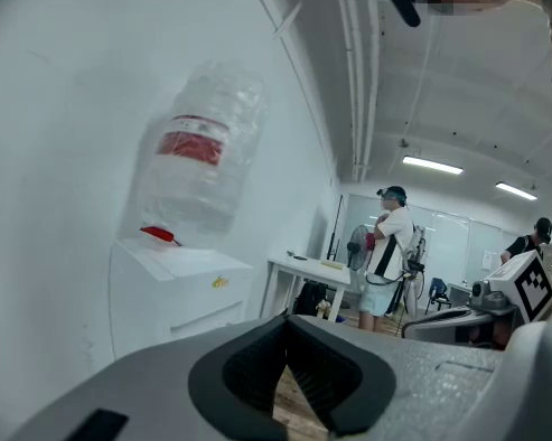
which farther the spot at pixel (207, 265) vs the spot at pixel (375, 101) - the spot at pixel (375, 101)
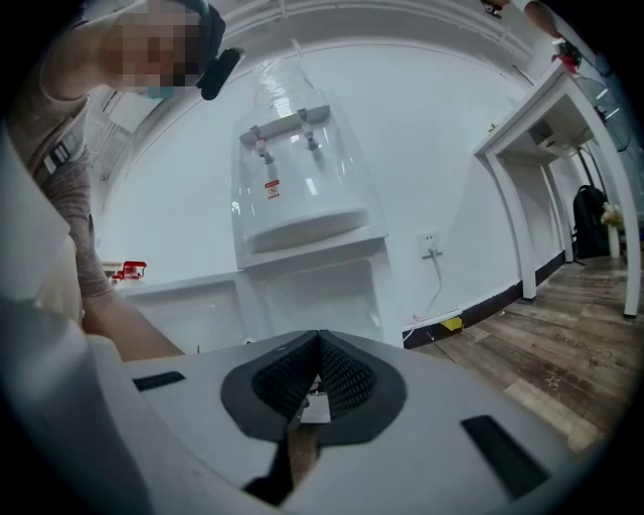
which farther the spot at pixel (373, 198) vs the spot at pixel (414, 330) - the spot at pixel (414, 330)
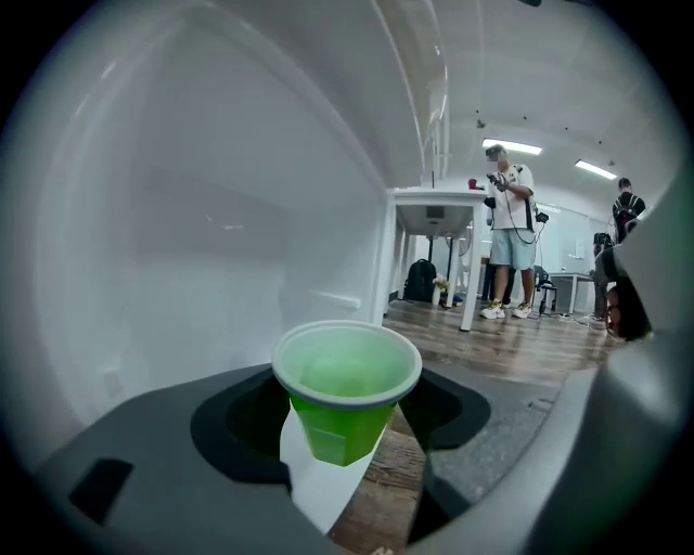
which farther the spot at pixel (465, 364) vs the spot at pixel (369, 193) - the spot at pixel (465, 364)
